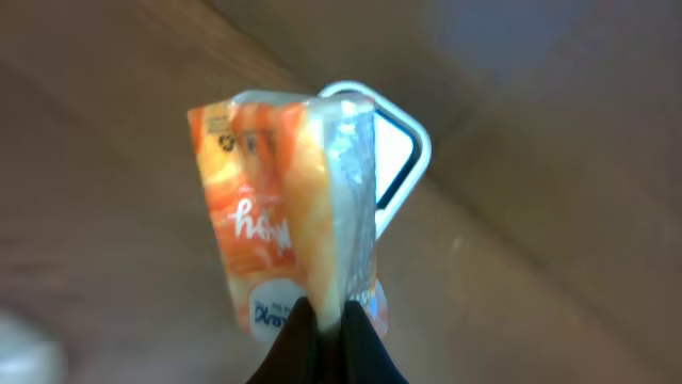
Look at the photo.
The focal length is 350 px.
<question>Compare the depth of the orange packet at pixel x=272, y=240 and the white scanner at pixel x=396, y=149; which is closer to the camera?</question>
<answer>orange packet</answer>
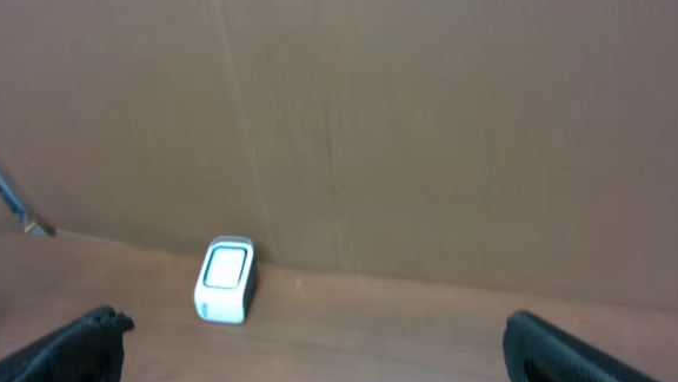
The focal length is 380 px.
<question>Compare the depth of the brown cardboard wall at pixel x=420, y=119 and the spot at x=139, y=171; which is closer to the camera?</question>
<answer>brown cardboard wall at pixel x=420, y=119</answer>
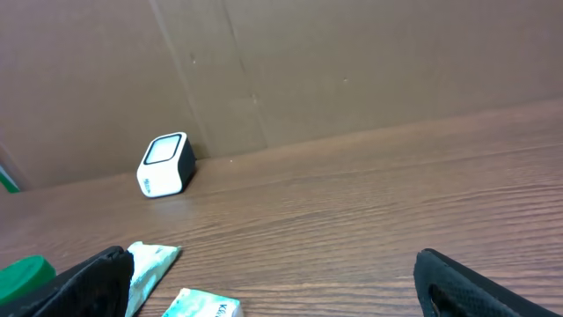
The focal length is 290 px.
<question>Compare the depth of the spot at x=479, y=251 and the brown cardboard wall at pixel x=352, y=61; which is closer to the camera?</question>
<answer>spot at x=479, y=251</answer>
